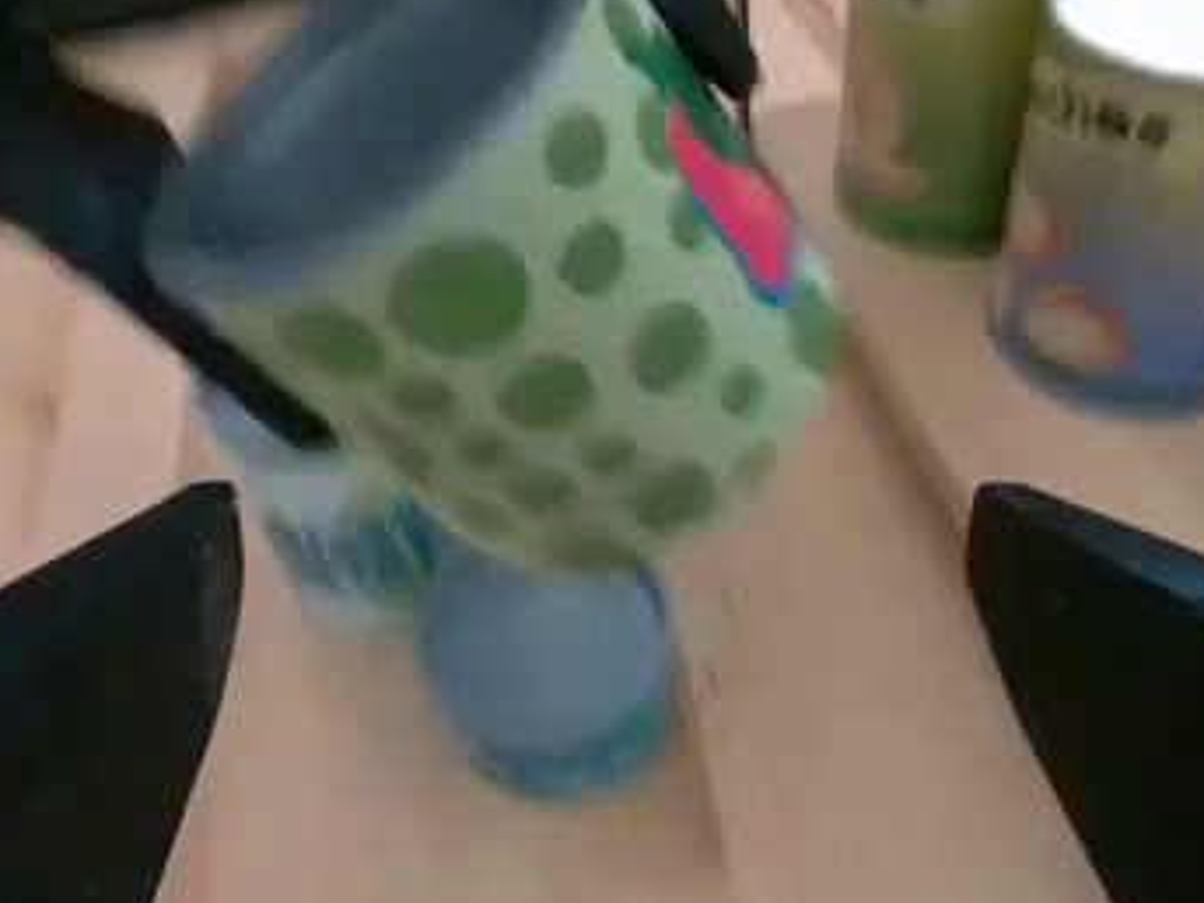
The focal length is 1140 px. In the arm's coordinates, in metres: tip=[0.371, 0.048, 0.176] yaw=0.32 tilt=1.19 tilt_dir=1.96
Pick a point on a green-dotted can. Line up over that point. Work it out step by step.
Green-dotted can: pixel (526, 267)
Spot straight below the gripper: below the picture
Error right in the picture ~ -0.006 m
Error up in the picture ~ 0.016 m
Picture right, in the arm's axes = (cos(yaw), sin(yaw)) = (cos(0.32), sin(0.32)) = (0.949, 0.315)
Picture up, in the arm's axes = (-sin(yaw), cos(yaw)) = (-0.315, 0.949)
Move = error right * picture right + error up * picture up = -0.006 * (0.949, 0.315) + 0.016 * (-0.315, 0.949) = (-0.011, 0.013) m
Target = tip + move = (0.371, 0.048) + (-0.011, 0.013) = (0.360, 0.061) m
Distance to move = sqrt((-0.011)**2 + 0.013**2) = 0.017 m
Already lined up (within 0.02 m)? 0.017 < 0.02, so yes
